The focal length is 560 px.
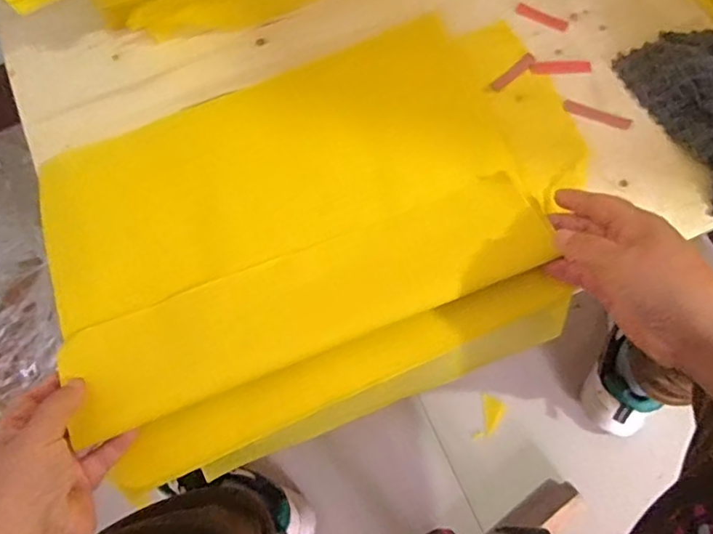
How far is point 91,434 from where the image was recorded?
0.39m

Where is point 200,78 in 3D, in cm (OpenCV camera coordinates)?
(-14.1, -17.0, 50.5)

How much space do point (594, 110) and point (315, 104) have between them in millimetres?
230

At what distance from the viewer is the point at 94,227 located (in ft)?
1.44

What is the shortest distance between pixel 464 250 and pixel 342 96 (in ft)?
0.53

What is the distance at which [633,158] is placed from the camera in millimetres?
449

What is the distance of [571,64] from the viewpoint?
47.8 centimetres

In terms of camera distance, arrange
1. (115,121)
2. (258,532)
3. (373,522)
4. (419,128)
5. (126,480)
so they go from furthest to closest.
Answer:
(373,522) → (258,532) → (115,121) → (419,128) → (126,480)

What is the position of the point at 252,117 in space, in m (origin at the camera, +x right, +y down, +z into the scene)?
(-0.086, -0.123, 0.462)

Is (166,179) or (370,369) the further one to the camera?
(166,179)

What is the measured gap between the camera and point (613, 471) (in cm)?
73.9

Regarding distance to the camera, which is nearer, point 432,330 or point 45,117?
point 432,330

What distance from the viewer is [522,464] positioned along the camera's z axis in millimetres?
773

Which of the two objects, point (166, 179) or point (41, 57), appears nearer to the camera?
point (166, 179)

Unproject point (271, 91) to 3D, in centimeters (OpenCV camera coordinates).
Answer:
(-7.1, -14.5, 46.6)

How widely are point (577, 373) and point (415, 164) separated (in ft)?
1.62

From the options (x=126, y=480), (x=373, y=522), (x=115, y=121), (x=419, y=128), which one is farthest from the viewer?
(x=373, y=522)

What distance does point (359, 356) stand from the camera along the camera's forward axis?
41.4cm

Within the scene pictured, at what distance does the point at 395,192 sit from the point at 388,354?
0.12 meters

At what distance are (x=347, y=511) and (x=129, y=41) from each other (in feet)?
2.04

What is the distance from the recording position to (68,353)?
0.40 metres

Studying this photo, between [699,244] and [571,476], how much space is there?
0.36 m

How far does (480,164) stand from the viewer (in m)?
0.44
